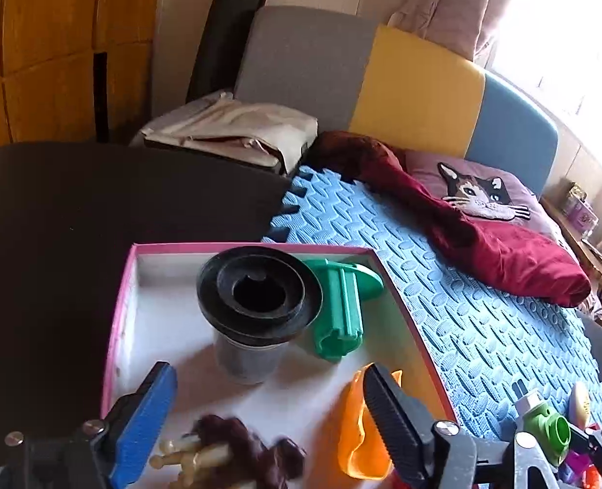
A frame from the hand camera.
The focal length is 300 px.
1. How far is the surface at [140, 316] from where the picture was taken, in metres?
0.173 metres
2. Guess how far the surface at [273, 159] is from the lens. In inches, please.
18.8 inches
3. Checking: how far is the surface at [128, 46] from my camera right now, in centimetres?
81.7 centimetres
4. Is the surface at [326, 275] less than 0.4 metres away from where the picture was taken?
yes
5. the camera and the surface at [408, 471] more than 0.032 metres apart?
yes
